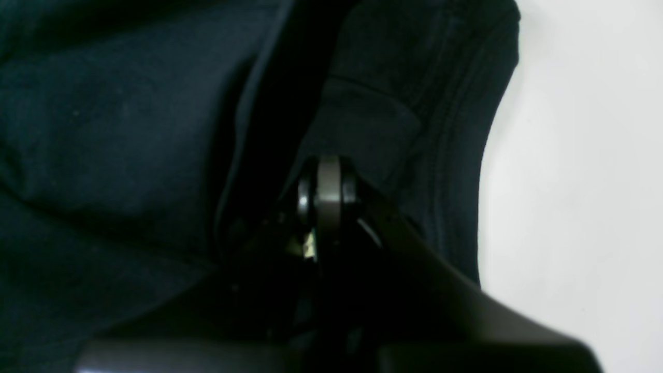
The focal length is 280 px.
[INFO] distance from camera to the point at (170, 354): 4 cm
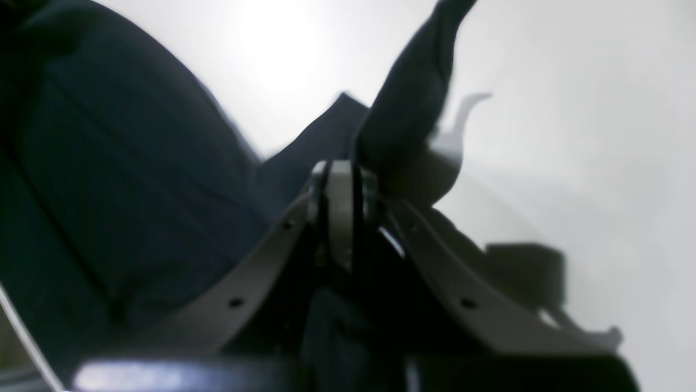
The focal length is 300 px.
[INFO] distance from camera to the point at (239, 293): 6 cm
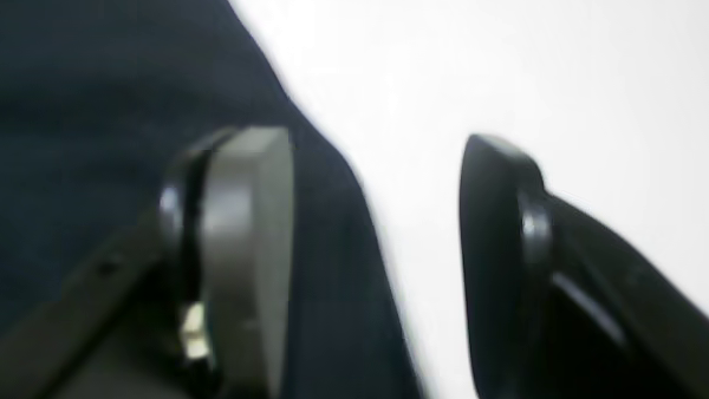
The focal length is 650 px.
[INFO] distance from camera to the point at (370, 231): 24 cm
